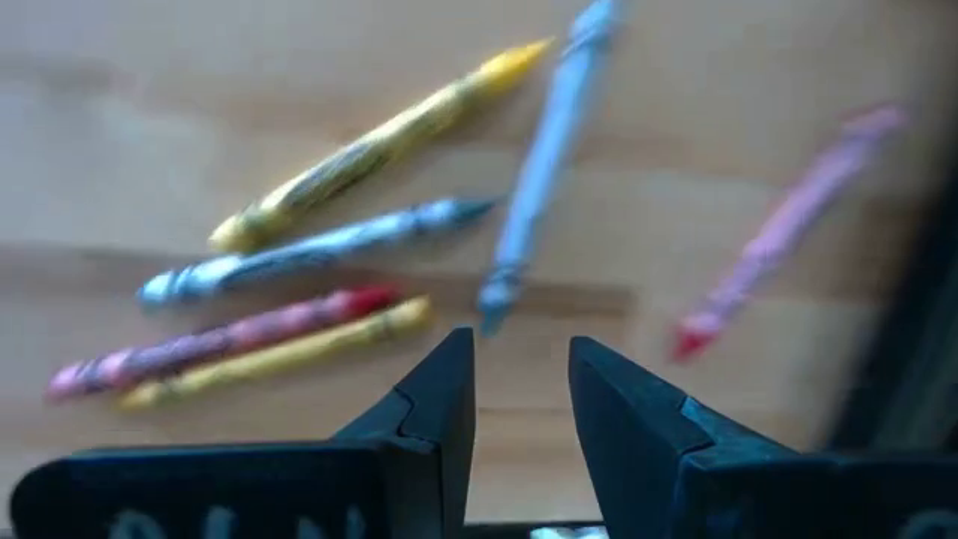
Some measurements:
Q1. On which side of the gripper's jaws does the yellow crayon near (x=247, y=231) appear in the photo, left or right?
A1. left

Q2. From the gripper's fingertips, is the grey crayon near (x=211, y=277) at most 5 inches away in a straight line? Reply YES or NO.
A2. YES

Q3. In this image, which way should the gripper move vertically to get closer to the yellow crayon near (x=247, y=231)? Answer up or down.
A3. up

